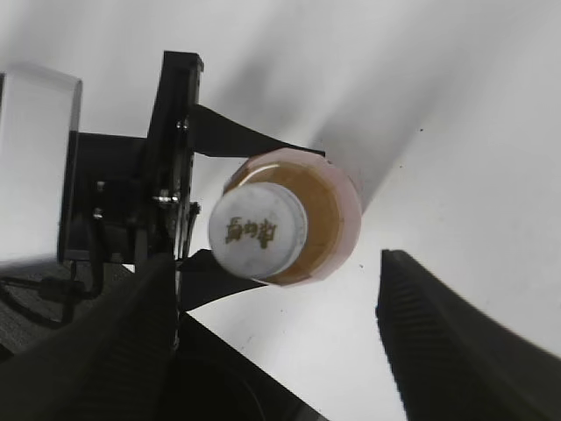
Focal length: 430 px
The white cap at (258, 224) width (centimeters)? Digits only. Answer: 3.3
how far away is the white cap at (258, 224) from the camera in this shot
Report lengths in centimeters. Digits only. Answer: 13.3
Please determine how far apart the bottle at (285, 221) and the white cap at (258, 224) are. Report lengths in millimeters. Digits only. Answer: 9
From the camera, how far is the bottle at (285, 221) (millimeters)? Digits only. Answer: 134
